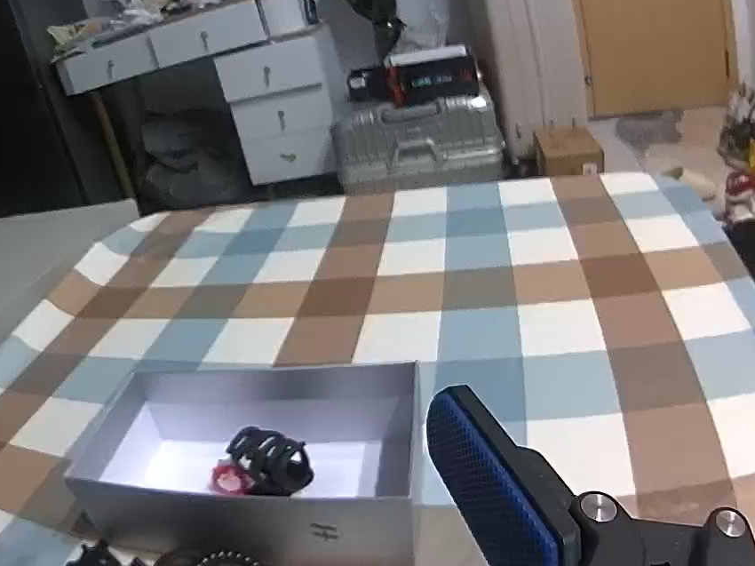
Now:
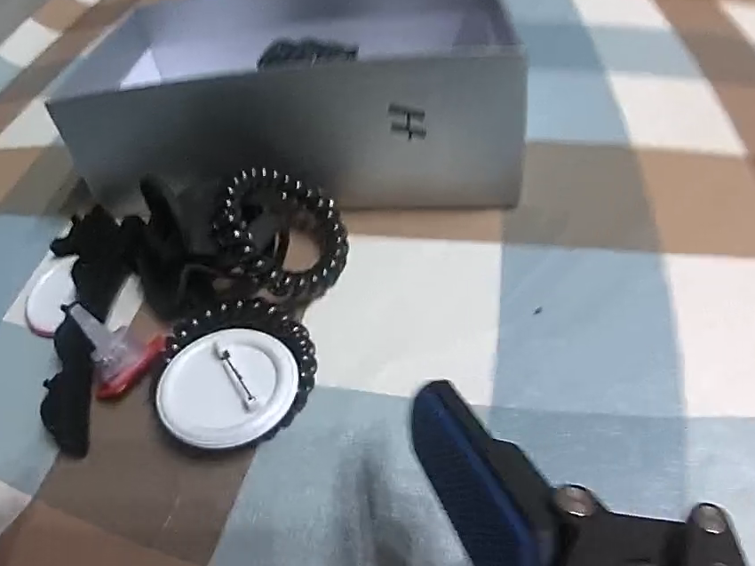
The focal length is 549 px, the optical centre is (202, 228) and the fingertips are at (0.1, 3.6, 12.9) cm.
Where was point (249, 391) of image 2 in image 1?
out of view
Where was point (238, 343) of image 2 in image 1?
out of view
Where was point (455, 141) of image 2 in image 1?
[360, 542]
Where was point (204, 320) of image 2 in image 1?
out of view
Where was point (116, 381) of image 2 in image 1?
out of view
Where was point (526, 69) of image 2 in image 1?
[412, 510]
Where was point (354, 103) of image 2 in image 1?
[286, 518]
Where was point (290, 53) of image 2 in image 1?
[251, 443]
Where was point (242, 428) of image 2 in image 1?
out of view
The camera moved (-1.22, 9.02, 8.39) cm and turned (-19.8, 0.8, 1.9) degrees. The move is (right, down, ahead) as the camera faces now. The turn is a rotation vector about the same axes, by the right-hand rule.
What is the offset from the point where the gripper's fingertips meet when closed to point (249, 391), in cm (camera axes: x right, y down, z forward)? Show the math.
Match in image 1: out of view, so can't triangulate
Estimated depth: about 15.0 cm
Right of the camera = (x - centre x) * depth / focal length = (249 - 202) * 15.0 / 549 = 1.3 cm
Down from the camera = (y - centre y) * depth / focal length = (391 - 228) * 15.0 / 549 = 4.5 cm
From the fingertips = (right, down, depth) - fingertips = (1.3, 4.5, 15.0) - (0.1, 3.6, 12.9) = (1.2, 0.9, 2.1) cm
Would the fingertips close on that exact spot? no
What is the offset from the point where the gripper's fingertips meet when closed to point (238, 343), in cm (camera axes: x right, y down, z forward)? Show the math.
Match in image 1: out of view, so can't triangulate
Estimated depth: about 16.7 cm
Right of the camera = (x - centre x) * depth / focal length = (238 - 202) * 16.7 / 549 = 1.1 cm
Down from the camera = (y - centre y) * depth / focal length = (343 - 228) * 16.7 / 549 = 3.5 cm
From the fingertips = (right, down, depth) - fingertips = (1.1, 3.5, 16.7) - (0.1, 3.6, 12.9) = (1.0, -0.1, 3.8) cm
Would the fingertips close on that exact spot? no
